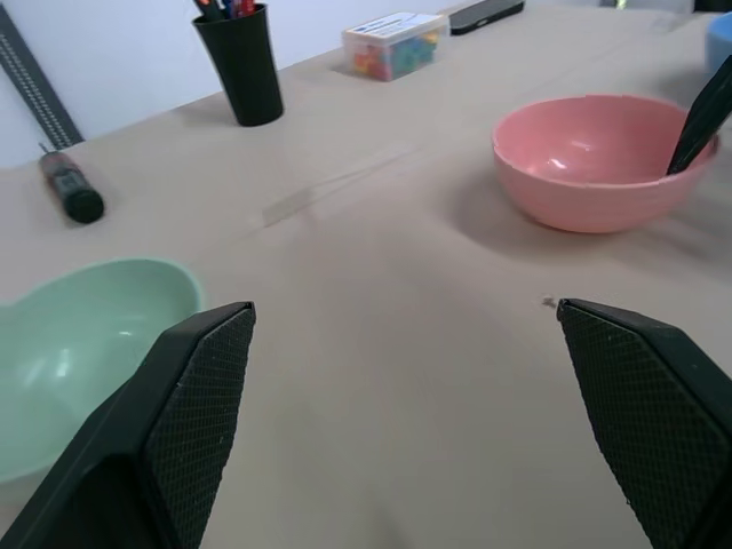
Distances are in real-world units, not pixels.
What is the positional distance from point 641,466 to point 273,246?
30.9cm

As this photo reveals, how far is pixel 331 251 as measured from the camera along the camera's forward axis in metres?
0.336

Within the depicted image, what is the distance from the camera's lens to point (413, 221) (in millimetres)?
346

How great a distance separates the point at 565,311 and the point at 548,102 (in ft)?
0.995

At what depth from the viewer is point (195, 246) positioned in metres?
0.375

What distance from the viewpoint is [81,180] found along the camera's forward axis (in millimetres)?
451

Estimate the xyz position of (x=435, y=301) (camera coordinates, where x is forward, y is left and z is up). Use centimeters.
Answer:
(27.6, -4.1, -1.5)

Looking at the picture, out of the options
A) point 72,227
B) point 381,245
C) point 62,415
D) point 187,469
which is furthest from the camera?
point 72,227

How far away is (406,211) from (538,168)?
0.108 m

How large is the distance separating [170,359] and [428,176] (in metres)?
0.351

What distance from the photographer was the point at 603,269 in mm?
272

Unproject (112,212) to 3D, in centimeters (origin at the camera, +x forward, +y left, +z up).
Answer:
(45.4, 25.7, 6.6)

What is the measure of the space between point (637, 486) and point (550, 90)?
20.14 inches

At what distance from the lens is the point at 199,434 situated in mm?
70

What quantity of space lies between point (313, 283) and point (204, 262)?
101 mm

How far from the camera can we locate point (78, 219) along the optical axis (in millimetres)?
438

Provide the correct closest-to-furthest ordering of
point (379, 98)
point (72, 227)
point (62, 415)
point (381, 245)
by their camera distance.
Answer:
point (62, 415) → point (381, 245) → point (72, 227) → point (379, 98)

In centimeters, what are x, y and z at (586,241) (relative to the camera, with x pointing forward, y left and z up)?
(29.3, -14.3, 2.3)

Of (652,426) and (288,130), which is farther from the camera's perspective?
(288,130)

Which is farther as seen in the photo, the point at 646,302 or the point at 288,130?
the point at 288,130

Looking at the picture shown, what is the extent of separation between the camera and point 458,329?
0.839 feet

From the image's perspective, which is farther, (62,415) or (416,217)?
(416,217)

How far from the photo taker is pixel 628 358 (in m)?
0.076
